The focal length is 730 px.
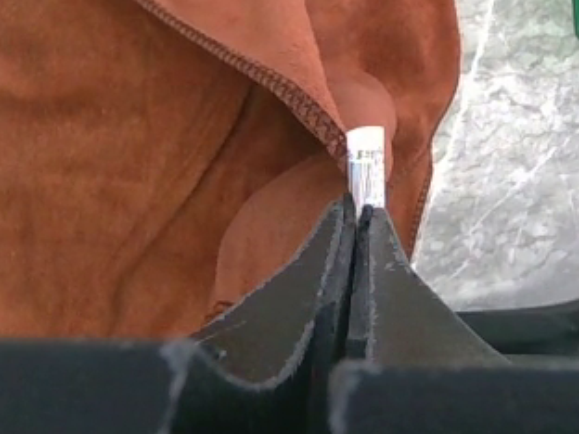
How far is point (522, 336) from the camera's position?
1.146 feet

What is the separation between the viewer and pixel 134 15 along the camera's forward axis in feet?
1.243

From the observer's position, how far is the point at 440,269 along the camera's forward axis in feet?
1.522

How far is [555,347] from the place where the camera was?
348 millimetres

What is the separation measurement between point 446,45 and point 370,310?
0.366 metres

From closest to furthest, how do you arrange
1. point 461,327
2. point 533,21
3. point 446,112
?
point 461,327 < point 446,112 < point 533,21

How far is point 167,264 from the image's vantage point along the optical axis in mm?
398

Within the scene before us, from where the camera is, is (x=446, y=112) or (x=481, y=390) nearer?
(x=481, y=390)

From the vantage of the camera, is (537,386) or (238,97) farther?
(238,97)

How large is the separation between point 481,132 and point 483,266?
0.291ft

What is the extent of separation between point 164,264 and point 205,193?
42 millimetres

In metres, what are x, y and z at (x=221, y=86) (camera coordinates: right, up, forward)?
(-0.036, 0.071, 0.396)

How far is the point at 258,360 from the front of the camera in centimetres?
7.5

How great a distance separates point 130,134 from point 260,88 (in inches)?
2.85

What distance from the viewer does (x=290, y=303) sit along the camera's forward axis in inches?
3.73

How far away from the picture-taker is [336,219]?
13.3 centimetres

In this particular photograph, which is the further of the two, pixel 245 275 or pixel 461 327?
pixel 245 275

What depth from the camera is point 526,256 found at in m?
0.489

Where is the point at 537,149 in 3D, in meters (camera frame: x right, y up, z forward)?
(0.172, 0.046, 0.487)

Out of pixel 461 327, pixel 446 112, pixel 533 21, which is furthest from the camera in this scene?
pixel 533 21

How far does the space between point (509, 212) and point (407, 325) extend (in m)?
0.418

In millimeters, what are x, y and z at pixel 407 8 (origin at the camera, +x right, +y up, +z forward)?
(69, 123, 413)

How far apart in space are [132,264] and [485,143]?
0.235m
